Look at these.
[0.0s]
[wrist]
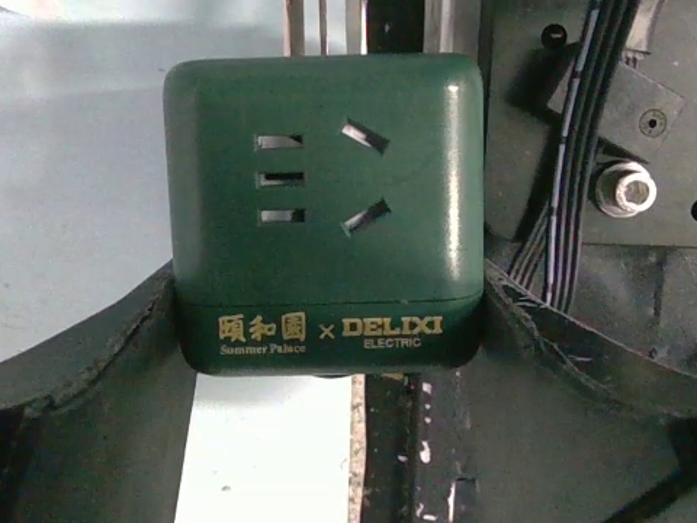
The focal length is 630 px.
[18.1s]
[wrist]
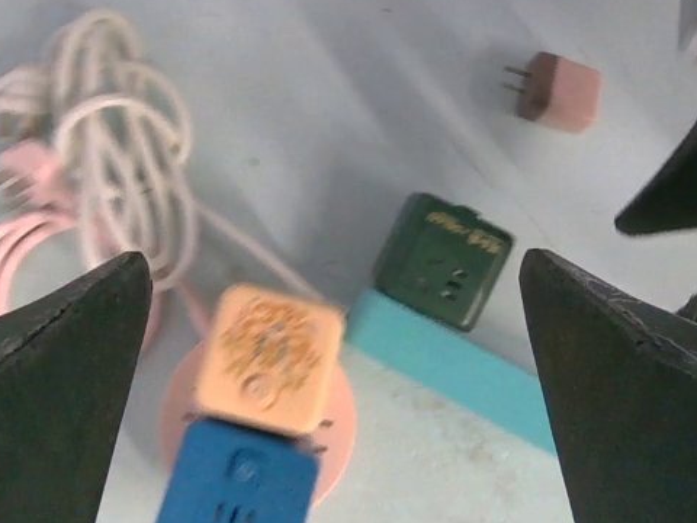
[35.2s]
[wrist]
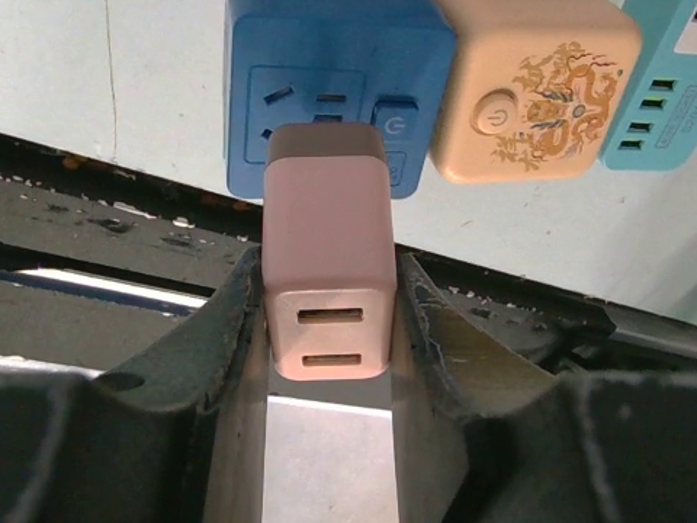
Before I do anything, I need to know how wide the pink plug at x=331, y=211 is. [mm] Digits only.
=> 25
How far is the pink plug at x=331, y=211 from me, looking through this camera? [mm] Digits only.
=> 124
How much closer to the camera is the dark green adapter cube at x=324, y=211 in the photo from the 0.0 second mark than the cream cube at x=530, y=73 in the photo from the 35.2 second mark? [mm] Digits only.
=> 72
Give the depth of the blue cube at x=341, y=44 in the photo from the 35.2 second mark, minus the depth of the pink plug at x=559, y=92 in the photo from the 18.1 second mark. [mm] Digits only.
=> -239
